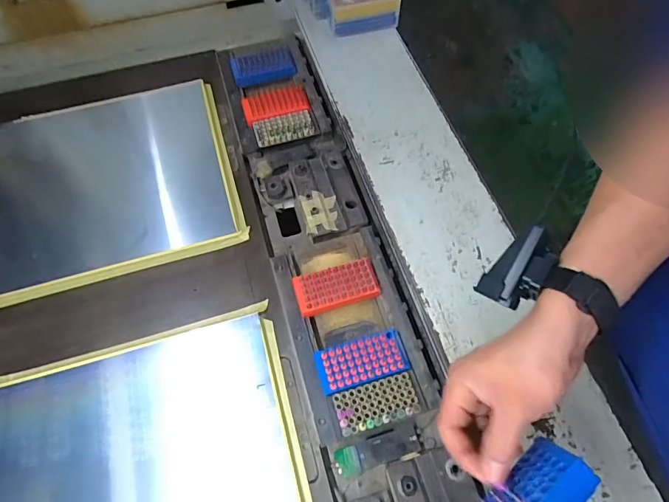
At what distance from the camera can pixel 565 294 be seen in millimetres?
332

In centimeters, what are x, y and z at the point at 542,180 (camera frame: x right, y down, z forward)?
(78.9, -26.8, 161.2)

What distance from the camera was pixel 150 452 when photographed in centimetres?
50.9

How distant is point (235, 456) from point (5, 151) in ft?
2.53

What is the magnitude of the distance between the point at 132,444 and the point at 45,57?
770 mm

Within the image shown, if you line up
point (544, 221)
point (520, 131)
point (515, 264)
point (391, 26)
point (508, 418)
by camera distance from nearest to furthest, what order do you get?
point (508, 418) → point (515, 264) → point (391, 26) → point (544, 221) → point (520, 131)

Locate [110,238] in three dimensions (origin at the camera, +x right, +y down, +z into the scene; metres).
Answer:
(-0.578, -0.033, 1.095)

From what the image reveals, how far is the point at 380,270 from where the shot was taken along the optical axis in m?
0.62

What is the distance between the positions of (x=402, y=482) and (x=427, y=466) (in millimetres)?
40

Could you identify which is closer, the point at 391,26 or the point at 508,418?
the point at 508,418

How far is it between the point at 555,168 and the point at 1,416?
5.735ft

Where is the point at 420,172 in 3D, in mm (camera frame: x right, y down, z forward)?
(129, -118, 635)

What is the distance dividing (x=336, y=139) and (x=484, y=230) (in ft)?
1.01

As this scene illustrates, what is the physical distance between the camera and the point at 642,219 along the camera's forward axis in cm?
33.2

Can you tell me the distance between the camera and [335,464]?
520 millimetres

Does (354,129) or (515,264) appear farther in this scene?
(354,129)

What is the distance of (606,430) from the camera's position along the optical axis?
1.556ft

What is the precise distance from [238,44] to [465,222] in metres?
0.60

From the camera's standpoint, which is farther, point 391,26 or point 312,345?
point 391,26

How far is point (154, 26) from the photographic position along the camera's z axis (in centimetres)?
84.1

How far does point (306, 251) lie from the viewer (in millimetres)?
665

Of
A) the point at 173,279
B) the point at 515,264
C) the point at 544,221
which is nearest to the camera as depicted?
the point at 515,264

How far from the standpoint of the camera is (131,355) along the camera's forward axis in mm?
561
